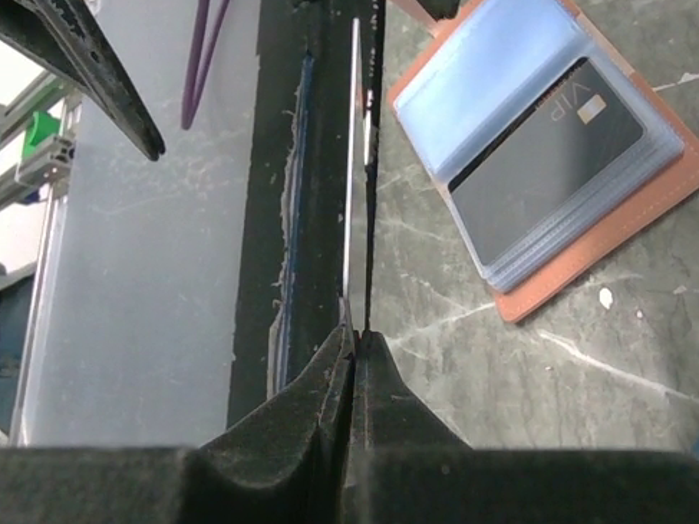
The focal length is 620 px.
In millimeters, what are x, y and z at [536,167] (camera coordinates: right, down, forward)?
(80, -41, 265)

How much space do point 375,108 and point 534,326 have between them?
0.569 ft

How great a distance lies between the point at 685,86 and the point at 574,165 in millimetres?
52

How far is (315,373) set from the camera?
11.2 centimetres

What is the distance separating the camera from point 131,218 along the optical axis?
1.951 ft

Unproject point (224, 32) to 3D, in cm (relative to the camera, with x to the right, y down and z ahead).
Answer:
(-10.4, -19.3, 52.9)

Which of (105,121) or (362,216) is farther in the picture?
(105,121)

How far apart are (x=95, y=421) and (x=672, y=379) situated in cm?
50.0

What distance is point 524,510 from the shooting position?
31 mm

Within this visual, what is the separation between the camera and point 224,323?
440 mm

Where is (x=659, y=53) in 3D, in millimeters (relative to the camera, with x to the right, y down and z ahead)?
(127, -85, 249)

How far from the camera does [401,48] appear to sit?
36.7cm

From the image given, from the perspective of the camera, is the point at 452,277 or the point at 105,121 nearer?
the point at 452,277

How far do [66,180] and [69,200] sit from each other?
34mm

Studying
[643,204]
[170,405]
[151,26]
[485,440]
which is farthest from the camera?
[151,26]

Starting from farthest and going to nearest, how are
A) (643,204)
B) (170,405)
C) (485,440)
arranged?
(170,405) > (485,440) > (643,204)

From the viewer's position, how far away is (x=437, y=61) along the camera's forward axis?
32.7 centimetres

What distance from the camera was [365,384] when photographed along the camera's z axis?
106mm

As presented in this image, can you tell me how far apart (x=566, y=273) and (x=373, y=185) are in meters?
0.140

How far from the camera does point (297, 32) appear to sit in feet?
1.455

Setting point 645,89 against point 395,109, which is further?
point 395,109

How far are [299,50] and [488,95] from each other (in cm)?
18.8

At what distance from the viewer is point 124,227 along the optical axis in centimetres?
60.2
